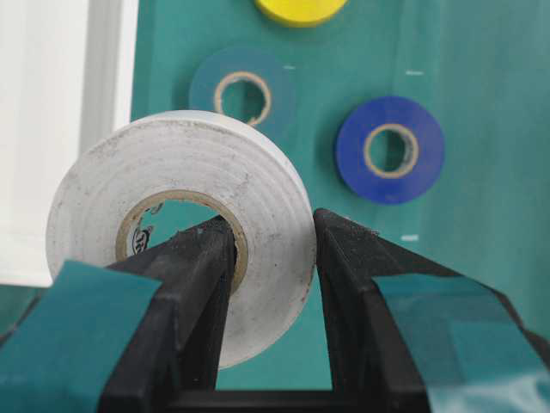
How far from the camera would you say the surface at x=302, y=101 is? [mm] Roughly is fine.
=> Around 392 mm.
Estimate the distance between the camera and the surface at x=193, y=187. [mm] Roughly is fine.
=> Around 141 mm.
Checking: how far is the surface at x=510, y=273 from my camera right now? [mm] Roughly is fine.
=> Around 412 mm.
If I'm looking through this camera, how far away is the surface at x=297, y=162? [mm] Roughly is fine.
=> Around 395 mm.
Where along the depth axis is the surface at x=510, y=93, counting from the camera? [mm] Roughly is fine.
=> Around 402 mm.
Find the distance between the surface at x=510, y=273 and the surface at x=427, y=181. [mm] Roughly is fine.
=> Around 103 mm.
